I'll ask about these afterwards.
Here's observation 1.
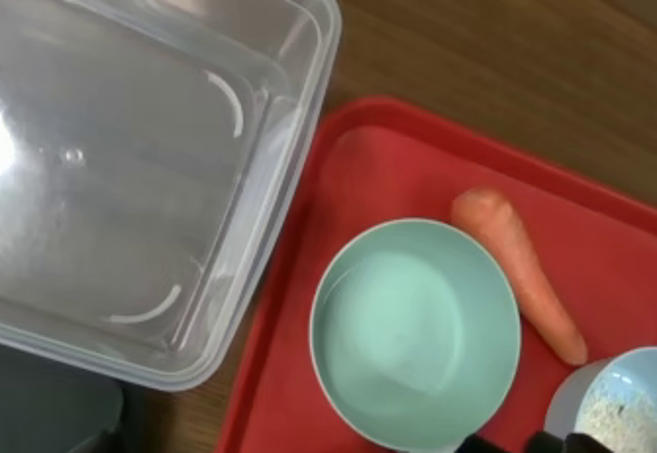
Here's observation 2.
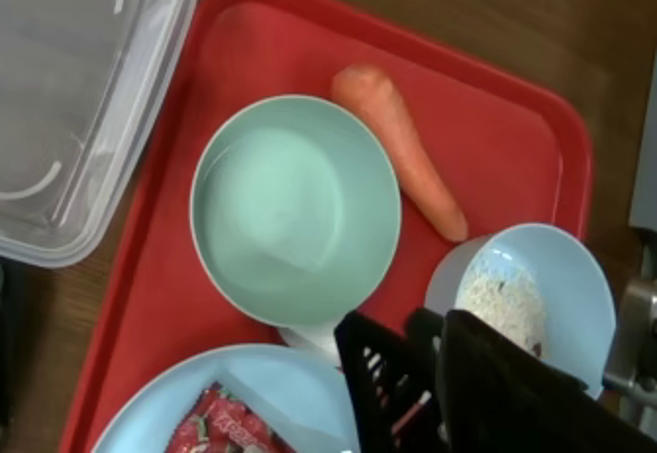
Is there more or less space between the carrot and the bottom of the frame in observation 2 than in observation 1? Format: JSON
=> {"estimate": "more"}
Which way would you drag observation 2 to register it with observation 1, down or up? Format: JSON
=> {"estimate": "down"}
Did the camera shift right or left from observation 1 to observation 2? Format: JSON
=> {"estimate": "right"}
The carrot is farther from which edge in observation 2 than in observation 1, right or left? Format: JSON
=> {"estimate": "right"}
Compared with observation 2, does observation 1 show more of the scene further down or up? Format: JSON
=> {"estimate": "up"}
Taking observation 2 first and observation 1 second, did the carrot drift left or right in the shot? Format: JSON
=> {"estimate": "right"}
